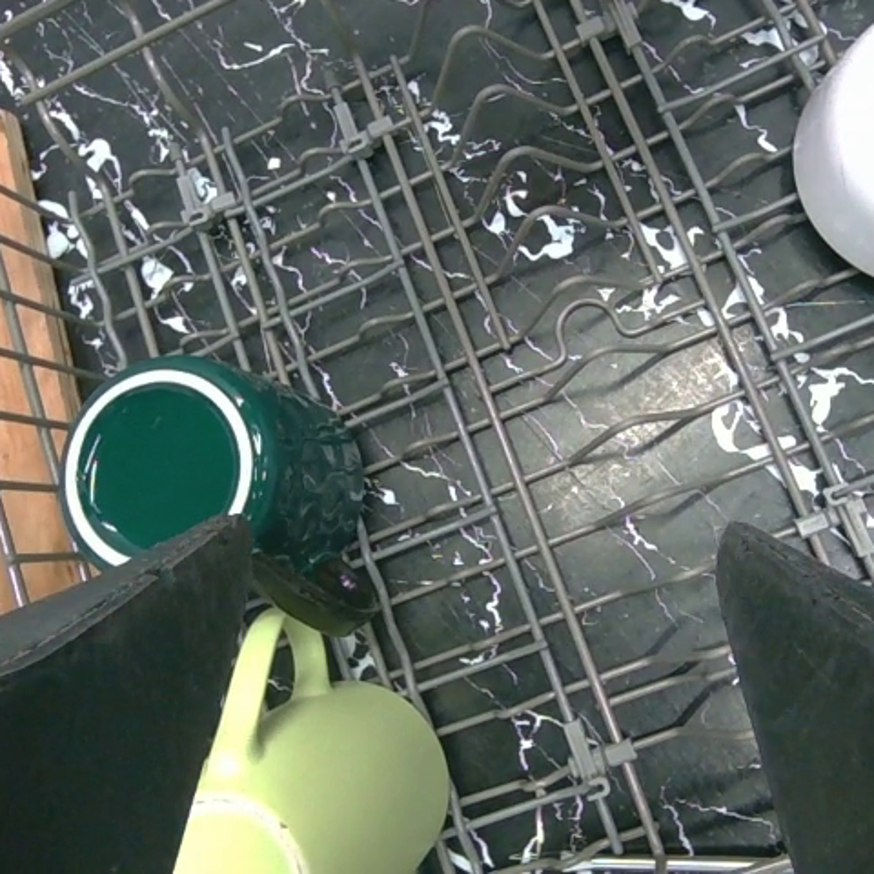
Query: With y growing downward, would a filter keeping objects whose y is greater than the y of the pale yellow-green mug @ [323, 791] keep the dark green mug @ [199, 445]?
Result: no
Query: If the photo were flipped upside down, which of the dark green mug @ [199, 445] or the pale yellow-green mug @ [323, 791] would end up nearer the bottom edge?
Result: the dark green mug
